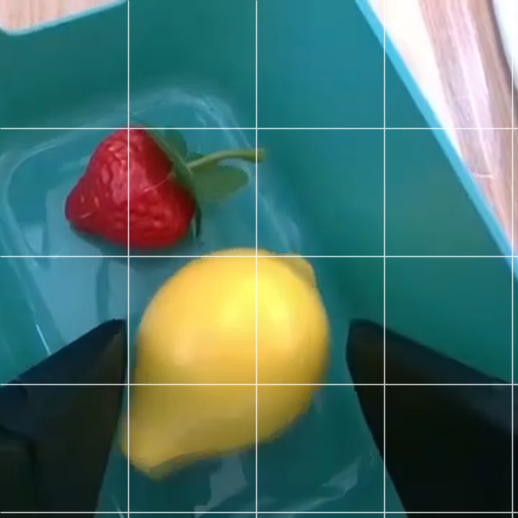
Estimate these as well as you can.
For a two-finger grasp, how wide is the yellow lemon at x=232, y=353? 4.5 centimeters.
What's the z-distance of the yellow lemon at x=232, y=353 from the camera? 9.3 centimeters.
